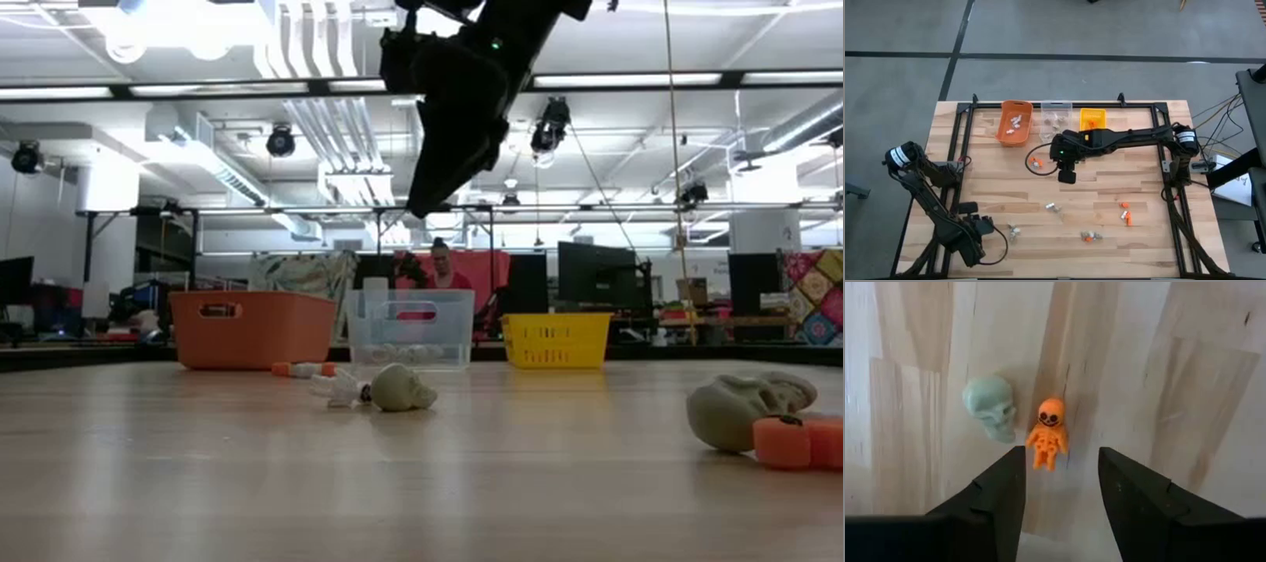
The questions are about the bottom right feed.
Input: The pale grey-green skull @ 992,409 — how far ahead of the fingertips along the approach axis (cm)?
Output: 2.3 centimetres
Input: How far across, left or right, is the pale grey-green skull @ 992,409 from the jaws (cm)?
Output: left by 3.1 centimetres
